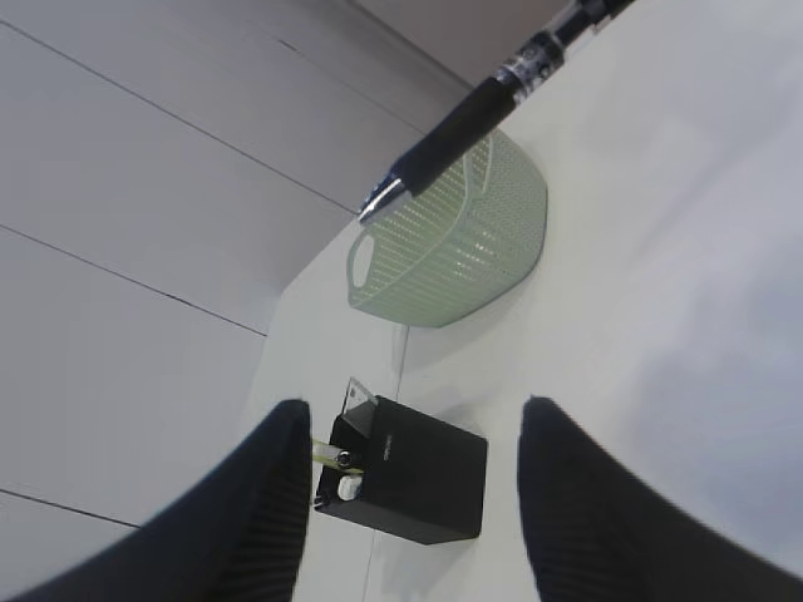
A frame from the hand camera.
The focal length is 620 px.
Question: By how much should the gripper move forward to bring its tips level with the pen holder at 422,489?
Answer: 25.0 centimetres

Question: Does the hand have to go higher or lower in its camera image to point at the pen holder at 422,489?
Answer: down

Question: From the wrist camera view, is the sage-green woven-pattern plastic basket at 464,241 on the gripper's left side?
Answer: no

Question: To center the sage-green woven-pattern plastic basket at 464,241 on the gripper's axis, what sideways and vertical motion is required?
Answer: 4.5 centimetres to the right, 7.3 centimetres down

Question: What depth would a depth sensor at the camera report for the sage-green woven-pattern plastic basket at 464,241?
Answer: 48.7 centimetres

